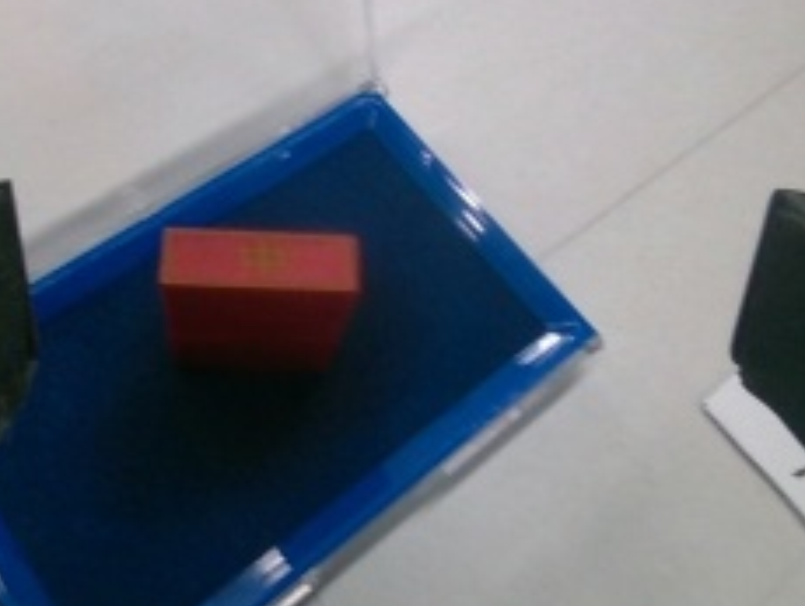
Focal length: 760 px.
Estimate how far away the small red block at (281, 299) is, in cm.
12.8
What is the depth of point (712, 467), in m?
0.180
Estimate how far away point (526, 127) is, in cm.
21.6
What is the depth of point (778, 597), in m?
0.169
